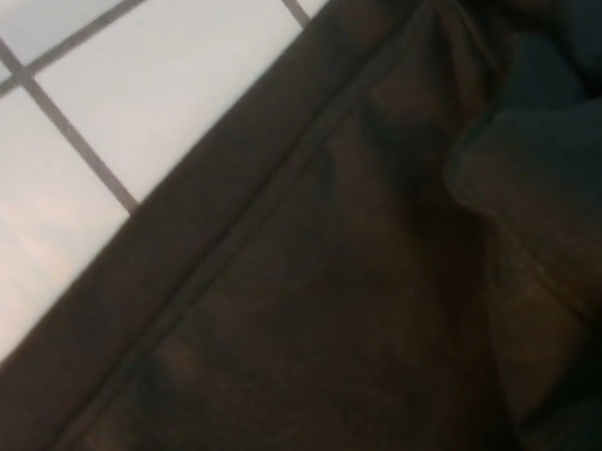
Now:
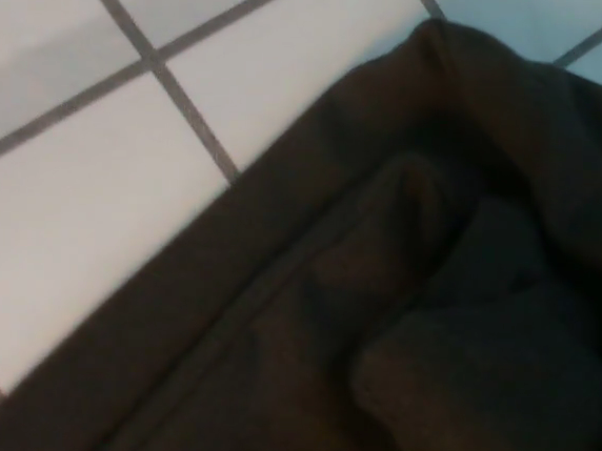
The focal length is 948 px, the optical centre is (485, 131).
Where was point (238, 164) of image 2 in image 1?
[309, 15]
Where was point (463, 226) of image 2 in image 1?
[506, 61]
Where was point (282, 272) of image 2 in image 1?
[356, 104]
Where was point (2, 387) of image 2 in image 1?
[137, 199]
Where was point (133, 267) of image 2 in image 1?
[234, 105]
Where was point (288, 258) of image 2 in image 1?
[360, 92]
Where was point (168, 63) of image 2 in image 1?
out of view
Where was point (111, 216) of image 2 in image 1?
[213, 63]
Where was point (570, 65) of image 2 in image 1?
out of view
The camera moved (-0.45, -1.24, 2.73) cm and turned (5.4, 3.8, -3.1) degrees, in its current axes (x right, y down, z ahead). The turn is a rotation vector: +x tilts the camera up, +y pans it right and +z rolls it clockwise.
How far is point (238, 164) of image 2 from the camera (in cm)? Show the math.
In image 1: (309, 15)
Lens distortion: small
With the camera's turn undone = (309, 15) rotated by (-5.4, -3.8, 3.1) degrees = (249, 93)
Shift in y = 93 − 164 = -71 px
Pixels from centre = 93 − 131 = -38 px
Depth = (focal length × move down − pixels from centre × move ahead) ÷ shift = (948 × (-1.24) − (-38) × 2.73) ÷ (-71) = (-1175.52 − (-103.74)) ÷ (-71) = -1071.78 ÷ (-71) = 15.1 cm
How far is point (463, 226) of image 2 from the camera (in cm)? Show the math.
In image 1: (506, 61)
Lens distortion: small
With the camera's turn undone = (506, 61) rotated by (-5.4, -3.8, 3.1) degrees = (444, 150)
Shift in y = 150 − 226 = -76 px
Pixels from centre = 150 − 131 = 19 px
Depth = (focal length × move down − pixels from centre × move ahead) ÷ shift = (948 × (-1.24) − 19 × 2.73) ÷ (-76) = (-1175.52 − 51.87) ÷ (-76) = -1227.39 ÷ (-76) = 16.1 cm
